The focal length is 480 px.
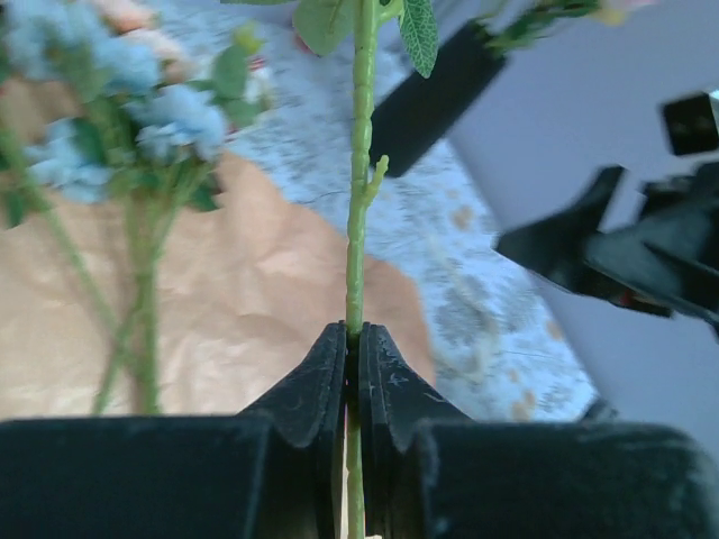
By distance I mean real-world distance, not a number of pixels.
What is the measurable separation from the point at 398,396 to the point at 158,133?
0.38 meters

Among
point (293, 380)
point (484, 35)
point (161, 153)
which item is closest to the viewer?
point (293, 380)

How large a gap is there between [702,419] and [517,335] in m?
0.31

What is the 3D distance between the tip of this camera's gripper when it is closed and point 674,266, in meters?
0.20

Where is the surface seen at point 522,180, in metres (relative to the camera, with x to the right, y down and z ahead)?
(0.277, -0.151, 0.815)

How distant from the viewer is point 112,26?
439 mm

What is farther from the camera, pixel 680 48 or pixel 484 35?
pixel 680 48

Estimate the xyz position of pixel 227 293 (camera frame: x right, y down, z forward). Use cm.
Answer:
(-11.7, 2.1, 42.9)

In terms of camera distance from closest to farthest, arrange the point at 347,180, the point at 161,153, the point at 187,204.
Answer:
the point at 161,153
the point at 187,204
the point at 347,180

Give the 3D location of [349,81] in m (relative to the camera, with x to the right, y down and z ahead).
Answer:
(-0.015, -0.293, 0.755)

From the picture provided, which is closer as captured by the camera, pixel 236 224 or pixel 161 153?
pixel 161 153

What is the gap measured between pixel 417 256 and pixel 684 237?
1.317ft

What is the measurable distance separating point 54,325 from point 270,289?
180 mm

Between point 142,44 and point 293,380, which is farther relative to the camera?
point 142,44

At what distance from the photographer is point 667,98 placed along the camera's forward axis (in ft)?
2.17

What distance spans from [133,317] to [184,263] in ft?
0.24

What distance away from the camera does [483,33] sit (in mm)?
547

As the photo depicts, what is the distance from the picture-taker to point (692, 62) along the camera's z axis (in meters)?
0.64

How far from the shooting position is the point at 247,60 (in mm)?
471

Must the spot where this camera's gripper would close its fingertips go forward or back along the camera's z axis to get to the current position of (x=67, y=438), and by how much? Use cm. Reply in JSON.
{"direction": "back", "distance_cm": 11.7}

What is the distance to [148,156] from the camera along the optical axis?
408mm

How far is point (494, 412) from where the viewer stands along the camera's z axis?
0.59 meters

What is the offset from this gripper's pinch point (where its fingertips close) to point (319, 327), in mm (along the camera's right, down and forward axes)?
(-38, 35, 315)

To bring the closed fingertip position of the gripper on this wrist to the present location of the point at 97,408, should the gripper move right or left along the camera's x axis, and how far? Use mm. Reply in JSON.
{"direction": "left", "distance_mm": 175}

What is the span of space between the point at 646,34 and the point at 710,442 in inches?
23.77

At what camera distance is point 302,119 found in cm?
63.3

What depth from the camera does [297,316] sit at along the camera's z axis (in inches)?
18.06
